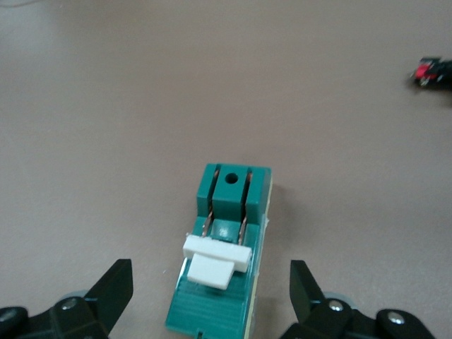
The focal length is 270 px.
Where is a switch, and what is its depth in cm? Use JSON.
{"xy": [210, 283], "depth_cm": 14.5}
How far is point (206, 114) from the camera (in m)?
0.292
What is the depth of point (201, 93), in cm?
31.4
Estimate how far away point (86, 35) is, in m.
0.445
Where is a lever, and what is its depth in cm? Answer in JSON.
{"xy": [215, 258], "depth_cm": 15.3}
